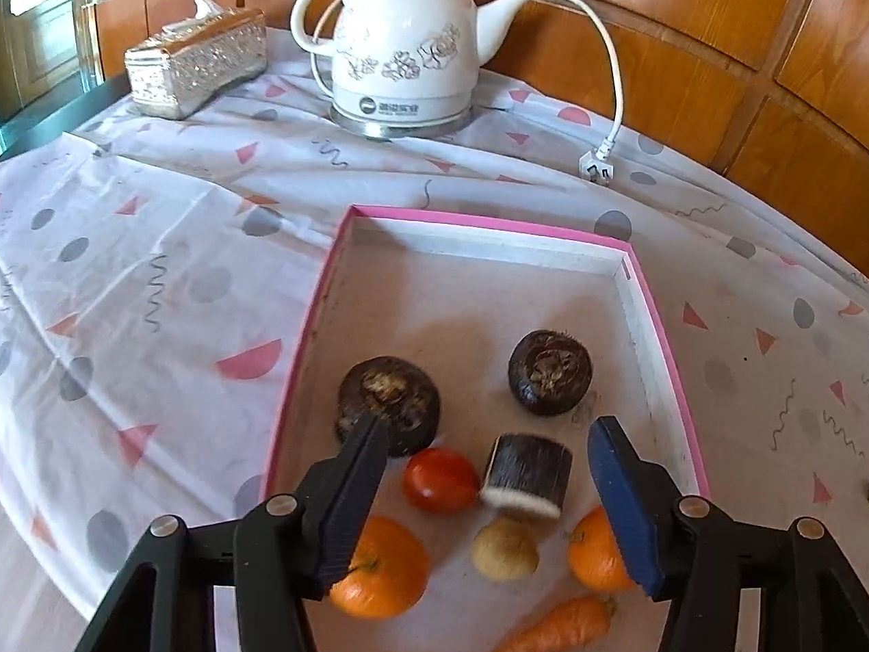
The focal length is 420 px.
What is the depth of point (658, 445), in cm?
20.8
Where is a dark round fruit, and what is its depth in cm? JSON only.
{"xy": [549, 373], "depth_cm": 20.0}
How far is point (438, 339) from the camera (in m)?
0.229
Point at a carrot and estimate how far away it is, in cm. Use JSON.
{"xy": [545, 637], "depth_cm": 12.6}
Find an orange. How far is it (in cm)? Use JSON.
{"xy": [380, 569], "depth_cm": 12.0}
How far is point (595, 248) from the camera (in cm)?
27.4
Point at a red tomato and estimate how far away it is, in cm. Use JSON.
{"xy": [439, 480], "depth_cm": 15.8}
